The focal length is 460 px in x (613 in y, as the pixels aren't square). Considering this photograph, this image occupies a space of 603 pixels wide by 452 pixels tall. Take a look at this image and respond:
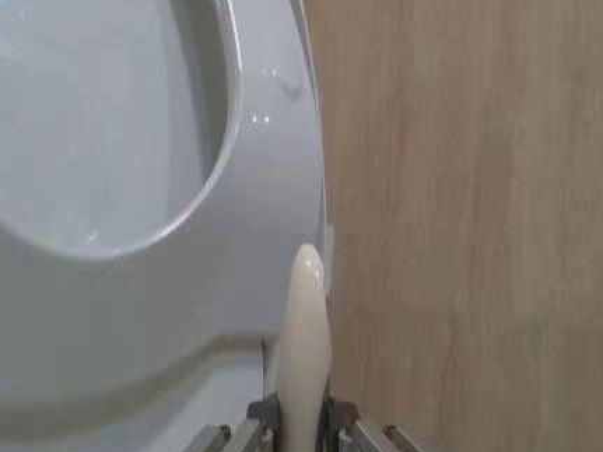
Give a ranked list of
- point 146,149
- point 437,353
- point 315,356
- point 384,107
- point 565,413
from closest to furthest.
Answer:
point 315,356
point 146,149
point 565,413
point 437,353
point 384,107

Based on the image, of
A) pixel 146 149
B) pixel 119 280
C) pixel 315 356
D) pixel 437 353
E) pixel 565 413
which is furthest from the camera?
pixel 437 353

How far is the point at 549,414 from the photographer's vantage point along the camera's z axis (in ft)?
1.589

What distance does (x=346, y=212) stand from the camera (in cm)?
71.2

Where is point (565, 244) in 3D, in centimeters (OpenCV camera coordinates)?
(28.4, 1.6, 49.9)

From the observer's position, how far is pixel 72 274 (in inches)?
9.50

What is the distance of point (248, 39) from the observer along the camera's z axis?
0.331 metres

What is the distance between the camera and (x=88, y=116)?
30.3 cm

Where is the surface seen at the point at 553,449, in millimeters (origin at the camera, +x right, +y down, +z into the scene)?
(268, 179, 478)

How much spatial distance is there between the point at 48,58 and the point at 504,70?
0.500m

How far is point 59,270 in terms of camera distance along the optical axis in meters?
0.236

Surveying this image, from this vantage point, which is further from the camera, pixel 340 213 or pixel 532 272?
pixel 340 213

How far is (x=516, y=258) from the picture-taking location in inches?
20.91

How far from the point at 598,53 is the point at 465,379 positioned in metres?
0.305

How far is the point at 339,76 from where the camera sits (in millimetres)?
759

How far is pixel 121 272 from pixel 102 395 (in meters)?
0.061

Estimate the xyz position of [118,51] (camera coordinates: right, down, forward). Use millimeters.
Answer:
(-131, -92, 325)

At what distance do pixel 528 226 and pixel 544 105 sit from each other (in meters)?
0.105

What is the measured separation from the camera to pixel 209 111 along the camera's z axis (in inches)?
13.80

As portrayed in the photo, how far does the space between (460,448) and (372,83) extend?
410 mm

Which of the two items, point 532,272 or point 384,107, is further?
point 384,107

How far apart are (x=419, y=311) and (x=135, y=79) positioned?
1.389ft

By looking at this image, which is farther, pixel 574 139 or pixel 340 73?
pixel 340 73
